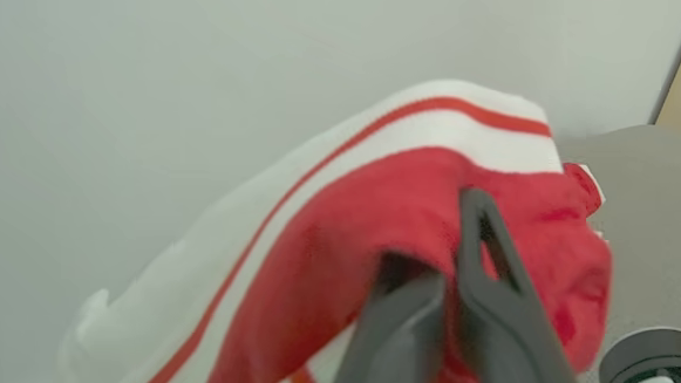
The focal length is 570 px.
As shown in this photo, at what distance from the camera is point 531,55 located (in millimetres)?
1010

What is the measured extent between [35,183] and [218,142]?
7.39 inches

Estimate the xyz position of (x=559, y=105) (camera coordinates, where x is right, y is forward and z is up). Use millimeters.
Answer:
(463, 1151, 182)

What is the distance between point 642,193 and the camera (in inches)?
32.85

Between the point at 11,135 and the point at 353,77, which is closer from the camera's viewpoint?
the point at 11,135

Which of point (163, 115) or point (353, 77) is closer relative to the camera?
point (163, 115)

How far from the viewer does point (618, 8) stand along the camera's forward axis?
1.129 m

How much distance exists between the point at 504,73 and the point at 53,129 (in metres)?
0.705

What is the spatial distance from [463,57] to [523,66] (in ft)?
0.588

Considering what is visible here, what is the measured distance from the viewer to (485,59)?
36.85 inches

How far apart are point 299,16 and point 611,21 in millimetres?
788

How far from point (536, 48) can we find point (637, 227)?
424 millimetres

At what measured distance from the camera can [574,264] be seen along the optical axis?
0.365ft

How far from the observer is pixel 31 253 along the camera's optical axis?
0.625 metres

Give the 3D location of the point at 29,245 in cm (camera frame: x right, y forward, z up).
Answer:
(-30.5, 62.0, -5.2)

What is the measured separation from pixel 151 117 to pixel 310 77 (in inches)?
7.82

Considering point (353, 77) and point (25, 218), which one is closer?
point (25, 218)

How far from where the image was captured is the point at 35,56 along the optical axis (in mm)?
542

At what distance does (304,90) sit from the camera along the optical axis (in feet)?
2.428

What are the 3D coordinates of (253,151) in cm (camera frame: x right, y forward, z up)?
(-10.6, 73.6, 5.1)

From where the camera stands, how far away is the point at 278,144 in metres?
0.752
